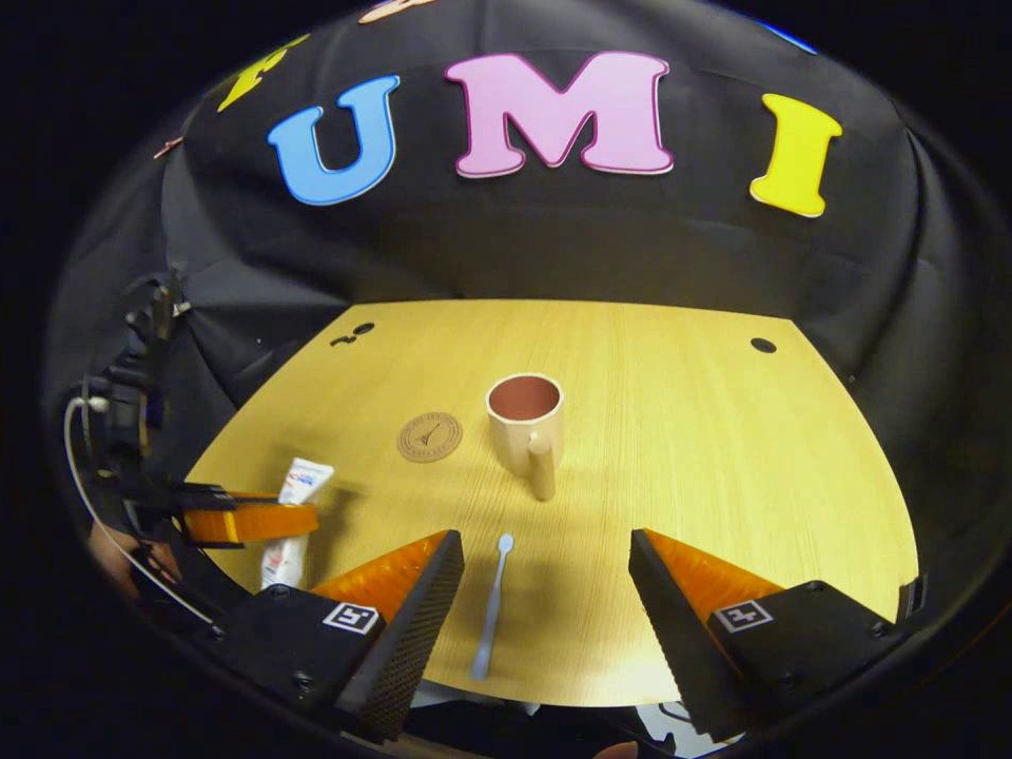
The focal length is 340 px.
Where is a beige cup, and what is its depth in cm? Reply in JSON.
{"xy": [525, 399], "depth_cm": 36.9}
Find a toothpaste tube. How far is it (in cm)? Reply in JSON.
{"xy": [305, 488], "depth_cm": 23.0}
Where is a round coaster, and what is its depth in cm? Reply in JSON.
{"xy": [431, 433], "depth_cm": 42.0}
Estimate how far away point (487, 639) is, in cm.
21.2
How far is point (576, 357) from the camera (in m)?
0.54
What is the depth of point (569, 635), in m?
0.21
